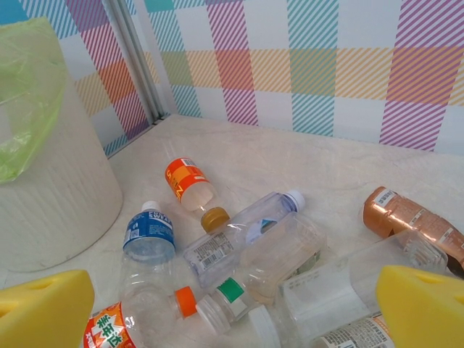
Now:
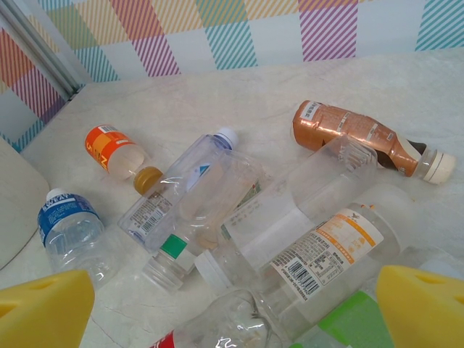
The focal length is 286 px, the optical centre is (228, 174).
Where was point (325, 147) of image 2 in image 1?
[394, 237]
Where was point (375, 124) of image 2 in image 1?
[451, 228]
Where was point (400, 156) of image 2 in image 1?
out of view
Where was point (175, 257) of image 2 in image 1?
[230, 301]
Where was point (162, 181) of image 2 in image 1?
[228, 225]
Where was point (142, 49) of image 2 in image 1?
[230, 97]
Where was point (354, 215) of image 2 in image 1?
hidden
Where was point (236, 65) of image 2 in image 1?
[312, 131]
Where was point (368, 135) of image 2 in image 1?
[441, 238]
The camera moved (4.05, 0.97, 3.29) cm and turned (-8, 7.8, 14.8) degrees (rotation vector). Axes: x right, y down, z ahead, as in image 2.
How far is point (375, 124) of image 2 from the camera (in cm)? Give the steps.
Match in image 1: (451, 228)
Lens distortion: small
Without the rotation = (451, 228) rotated by (8, -7.8, -14.8) degrees = (395, 137)
Shift in x = 395 − 375 = 20 px
Pixels from centre = 395 − 228 = 167 px
Depth = (focal length × move right − pixels from centre × move ahead) ÷ shift = (286 × 4.05 − 167 × 3.29) ÷ 20 = (1158.3 − 549.43) ÷ 20 = 608.87 ÷ 20 = 30.4 cm
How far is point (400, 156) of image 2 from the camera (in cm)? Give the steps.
Match in image 1: out of view, so can't triangulate
Estimated depth ≈ 28.5 cm
